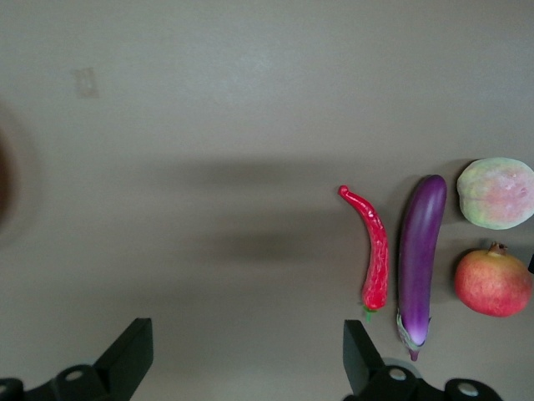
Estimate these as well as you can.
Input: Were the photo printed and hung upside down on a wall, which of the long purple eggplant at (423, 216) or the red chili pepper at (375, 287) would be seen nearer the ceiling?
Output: The red chili pepper.
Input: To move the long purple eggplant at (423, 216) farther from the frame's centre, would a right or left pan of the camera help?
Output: Left.
